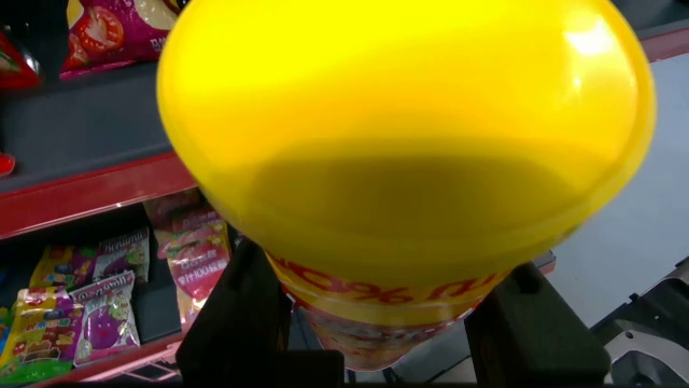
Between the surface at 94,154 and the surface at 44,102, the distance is 129 mm.
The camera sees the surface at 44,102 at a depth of 385 mm.
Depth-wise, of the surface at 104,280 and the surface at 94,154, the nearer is the surface at 94,154.
